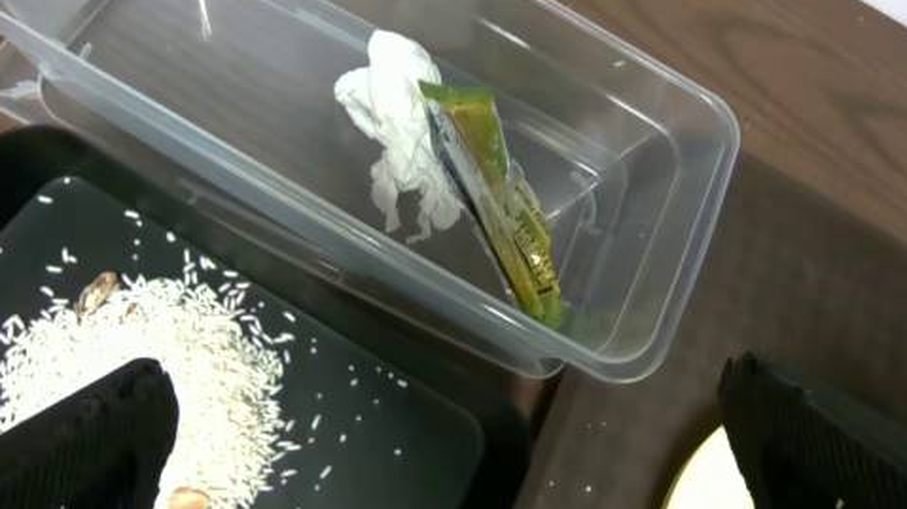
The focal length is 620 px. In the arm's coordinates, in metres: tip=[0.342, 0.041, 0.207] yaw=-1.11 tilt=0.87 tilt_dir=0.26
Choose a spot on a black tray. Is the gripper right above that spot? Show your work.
Black tray: pixel (442, 419)
Where the gripper would land: (334, 411)
Error right in the picture ~ 0.051 m
Error up in the picture ~ -0.003 m
Picture right, in the arm's axes = (cos(yaw), sin(yaw)) = (cos(-1.11), sin(-1.11)) = (0.445, -0.896)
Picture up, in the arm's axes = (-sin(yaw), cos(yaw)) = (0.896, 0.445)
Move = error right * picture right + error up * picture up = 0.051 * (0.445, -0.896) + (-0.003) * (0.896, 0.445) = (0.020, -0.047) m
Goal = tip + move = (0.342, 0.041) + (0.020, -0.047) = (0.362, -0.006) m
Distance to move = sqrt(0.020**2 + (-0.047)**2) = 0.051 m
Lined up (within 0.02 m)? 0.051 >= 0.02, so no
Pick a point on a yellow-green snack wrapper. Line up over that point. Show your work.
Yellow-green snack wrapper: pixel (462, 114)
Where the gripper would land: (334, 411)
Error right in the picture ~ 0.051 m
Error up in the picture ~ 0.140 m
Picture right, in the arm's axes = (cos(yaw), sin(yaw)) = (cos(-1.11), sin(-1.11)) = (0.445, -0.896)
Picture up, in the arm's axes = (-sin(yaw), cos(yaw)) = (0.896, 0.445)
Move = error right * picture right + error up * picture up = 0.051 * (0.445, -0.896) + 0.140 * (0.896, 0.445) = (0.148, 0.017) m
Goal = tip + move = (0.342, 0.041) + (0.148, 0.017) = (0.490, 0.058) m
Distance to move = sqrt(0.148**2 + 0.017**2) = 0.149 m
Already lined up (within 0.02 m)? 0.149 >= 0.02, so no
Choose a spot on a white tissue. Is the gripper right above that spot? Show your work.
White tissue: pixel (377, 95)
Where the gripper would land: (334, 411)
Error right in the picture ~ 0.007 m
Error up in the picture ~ 0.149 m
Picture right, in the arm's axes = (cos(yaw), sin(yaw)) = (cos(-1.11), sin(-1.11)) = (0.445, -0.896)
Picture up, in the arm's axes = (-sin(yaw), cos(yaw)) = (0.896, 0.445)
Move = error right * picture right + error up * picture up = 0.007 * (0.445, -0.896) + 0.149 * (0.896, 0.445) = (0.137, 0.060) m
Goal = tip + move = (0.342, 0.041) + (0.137, 0.060) = (0.479, 0.101) m
Distance to move = sqrt(0.137**2 + 0.060**2) = 0.150 m
Lined up (within 0.02 m)? 0.150 >= 0.02, so no
